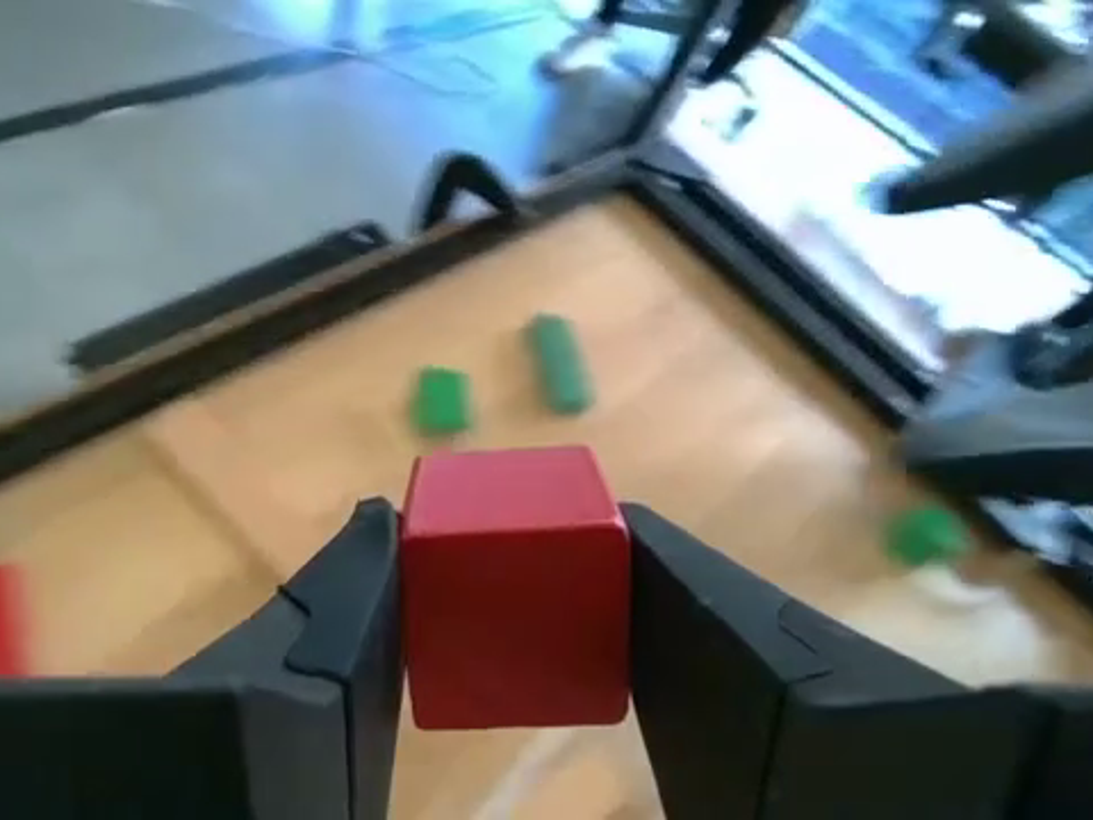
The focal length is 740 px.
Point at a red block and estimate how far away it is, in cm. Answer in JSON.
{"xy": [515, 543], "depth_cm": 9.0}
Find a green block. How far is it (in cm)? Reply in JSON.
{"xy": [552, 333], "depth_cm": 50.4}
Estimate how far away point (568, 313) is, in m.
0.542
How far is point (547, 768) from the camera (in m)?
0.344
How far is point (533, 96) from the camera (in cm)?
241.9
